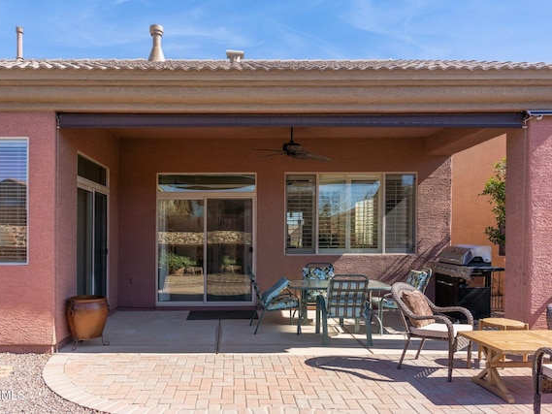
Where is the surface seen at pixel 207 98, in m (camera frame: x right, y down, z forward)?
(-0.89, -1.40, 5.89)

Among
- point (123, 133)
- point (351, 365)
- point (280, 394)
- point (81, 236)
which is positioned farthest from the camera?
point (123, 133)

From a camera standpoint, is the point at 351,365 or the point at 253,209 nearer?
the point at 351,365

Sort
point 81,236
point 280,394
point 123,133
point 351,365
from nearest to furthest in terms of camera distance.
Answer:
point 280,394, point 351,365, point 81,236, point 123,133

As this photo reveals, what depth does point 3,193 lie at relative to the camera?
590 cm

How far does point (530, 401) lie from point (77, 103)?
612 centimetres

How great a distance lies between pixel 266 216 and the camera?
912 cm

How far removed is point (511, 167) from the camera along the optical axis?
644cm

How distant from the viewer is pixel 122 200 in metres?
9.04

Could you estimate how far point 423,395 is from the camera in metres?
4.60

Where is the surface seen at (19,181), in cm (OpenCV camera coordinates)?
(-333, -33, 588)

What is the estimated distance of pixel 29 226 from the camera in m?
5.81

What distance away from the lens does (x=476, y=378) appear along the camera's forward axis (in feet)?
16.3

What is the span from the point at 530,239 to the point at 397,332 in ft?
7.78

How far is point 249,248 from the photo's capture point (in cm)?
921

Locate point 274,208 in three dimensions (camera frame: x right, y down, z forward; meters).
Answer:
(-0.04, 0.04, 9.13)

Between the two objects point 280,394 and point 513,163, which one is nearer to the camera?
point 280,394

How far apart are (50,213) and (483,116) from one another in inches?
228

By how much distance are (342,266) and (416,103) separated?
4.07 metres

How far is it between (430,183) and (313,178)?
2.35m

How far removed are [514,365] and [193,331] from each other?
4.40 metres

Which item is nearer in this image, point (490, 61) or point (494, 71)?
point (494, 71)

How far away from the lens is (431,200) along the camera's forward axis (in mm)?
9353
